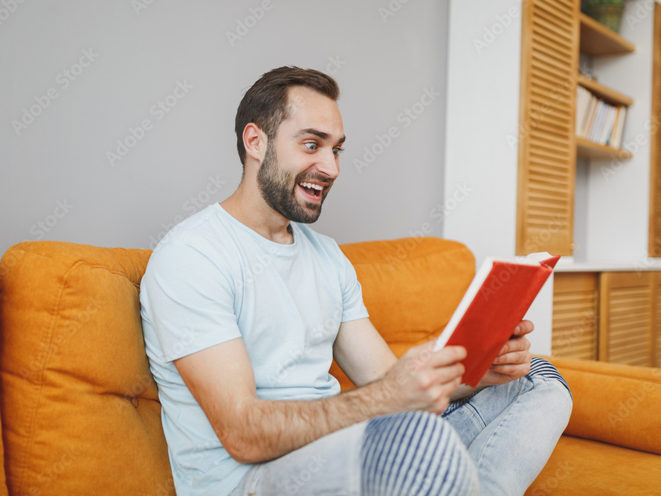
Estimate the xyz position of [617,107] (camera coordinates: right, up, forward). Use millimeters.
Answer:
(1509, 739, 2958)

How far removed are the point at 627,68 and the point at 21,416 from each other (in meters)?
3.18

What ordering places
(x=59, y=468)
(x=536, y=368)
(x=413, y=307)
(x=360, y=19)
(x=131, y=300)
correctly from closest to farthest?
(x=59, y=468) → (x=131, y=300) → (x=536, y=368) → (x=413, y=307) → (x=360, y=19)

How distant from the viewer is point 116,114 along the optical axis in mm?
1401

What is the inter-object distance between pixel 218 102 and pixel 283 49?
1.05 feet

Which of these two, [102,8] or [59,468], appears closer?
[59,468]

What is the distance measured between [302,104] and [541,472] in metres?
0.96

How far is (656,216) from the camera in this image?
2.94 meters

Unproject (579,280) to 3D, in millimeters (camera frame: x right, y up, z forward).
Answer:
(1049, -138, 2374)

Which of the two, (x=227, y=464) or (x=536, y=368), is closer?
(x=227, y=464)

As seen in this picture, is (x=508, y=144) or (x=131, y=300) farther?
(x=508, y=144)

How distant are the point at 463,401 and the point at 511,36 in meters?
1.50

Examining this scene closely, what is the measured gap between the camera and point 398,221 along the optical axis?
2217 mm

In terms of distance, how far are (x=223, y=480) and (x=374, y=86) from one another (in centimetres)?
154

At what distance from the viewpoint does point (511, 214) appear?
7.09 feet

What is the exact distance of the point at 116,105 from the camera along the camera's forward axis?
140 centimetres

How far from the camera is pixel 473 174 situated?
226 centimetres

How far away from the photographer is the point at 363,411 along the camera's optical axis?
88cm

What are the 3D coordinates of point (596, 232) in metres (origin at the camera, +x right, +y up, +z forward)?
(1.47, 0.09, 3.12)

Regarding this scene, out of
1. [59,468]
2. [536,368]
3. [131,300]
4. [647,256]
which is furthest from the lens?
[647,256]

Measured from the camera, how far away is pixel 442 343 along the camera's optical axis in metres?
0.86

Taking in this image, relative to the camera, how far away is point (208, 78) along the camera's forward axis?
160 centimetres

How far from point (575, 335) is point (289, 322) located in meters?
1.72
